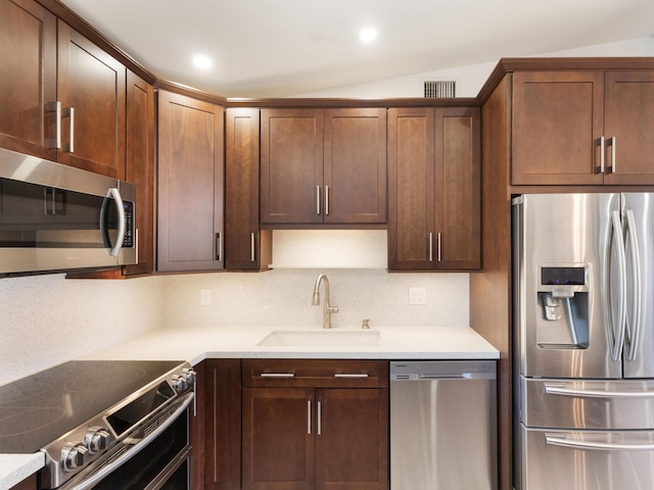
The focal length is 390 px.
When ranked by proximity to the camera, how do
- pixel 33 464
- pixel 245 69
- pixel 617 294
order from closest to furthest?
pixel 33 464 < pixel 617 294 < pixel 245 69

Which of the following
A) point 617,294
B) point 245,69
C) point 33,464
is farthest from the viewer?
point 245,69

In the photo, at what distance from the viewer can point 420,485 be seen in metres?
2.05

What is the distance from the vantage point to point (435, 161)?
2.39 metres

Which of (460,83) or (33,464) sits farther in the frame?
(460,83)

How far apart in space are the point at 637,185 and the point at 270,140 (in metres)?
1.96

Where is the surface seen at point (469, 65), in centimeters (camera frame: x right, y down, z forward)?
(96, -121, 266)

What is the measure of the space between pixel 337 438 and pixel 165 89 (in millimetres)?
2113

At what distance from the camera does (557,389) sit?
5.98 feet

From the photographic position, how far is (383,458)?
6.77ft

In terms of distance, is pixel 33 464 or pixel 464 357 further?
pixel 464 357

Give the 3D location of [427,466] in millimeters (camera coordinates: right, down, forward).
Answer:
(523, 1150, 2047)

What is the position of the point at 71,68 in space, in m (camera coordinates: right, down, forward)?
(-0.99, -0.68, 1.52)

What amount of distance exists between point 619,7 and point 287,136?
6.34 ft

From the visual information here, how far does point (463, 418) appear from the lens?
6.73 feet

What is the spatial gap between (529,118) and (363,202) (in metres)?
0.98

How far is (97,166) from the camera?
165 centimetres

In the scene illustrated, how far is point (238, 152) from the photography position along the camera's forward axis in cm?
245

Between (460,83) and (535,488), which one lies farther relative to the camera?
(460,83)

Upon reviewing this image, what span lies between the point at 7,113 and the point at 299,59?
149cm

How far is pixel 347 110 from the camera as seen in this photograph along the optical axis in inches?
95.7

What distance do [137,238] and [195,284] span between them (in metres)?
0.85

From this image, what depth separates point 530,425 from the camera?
1.84 m
